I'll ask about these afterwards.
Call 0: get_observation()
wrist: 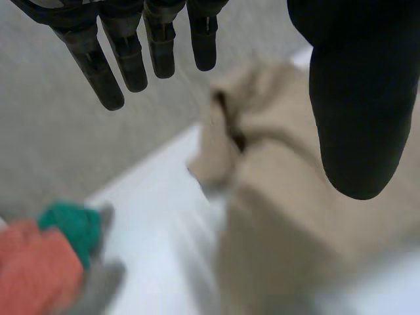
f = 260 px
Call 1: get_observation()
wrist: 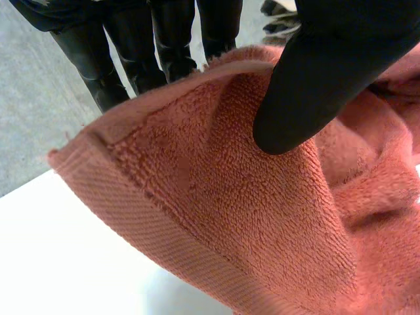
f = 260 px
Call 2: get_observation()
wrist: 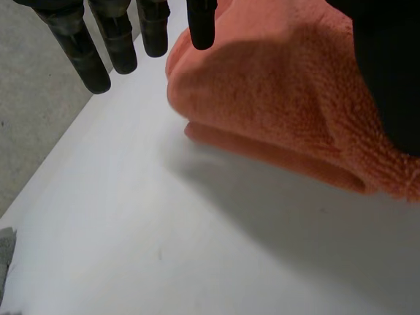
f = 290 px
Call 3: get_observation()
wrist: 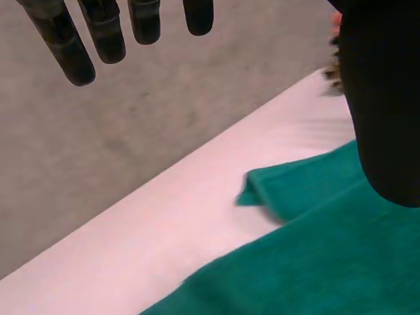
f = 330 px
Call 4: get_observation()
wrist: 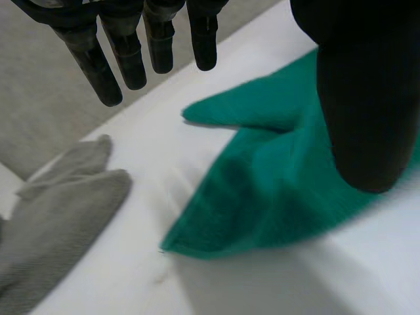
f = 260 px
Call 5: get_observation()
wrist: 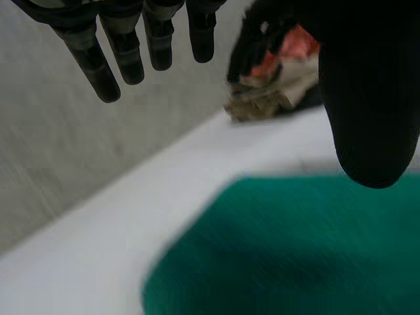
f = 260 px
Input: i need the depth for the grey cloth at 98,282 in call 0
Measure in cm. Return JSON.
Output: {"value_cm": 29.7}
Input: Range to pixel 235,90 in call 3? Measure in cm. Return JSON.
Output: {"value_cm": 81.2}
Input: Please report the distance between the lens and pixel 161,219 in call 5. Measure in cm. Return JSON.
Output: {"value_cm": 36.0}
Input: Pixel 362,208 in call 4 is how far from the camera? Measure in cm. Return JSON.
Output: {"value_cm": 16.8}
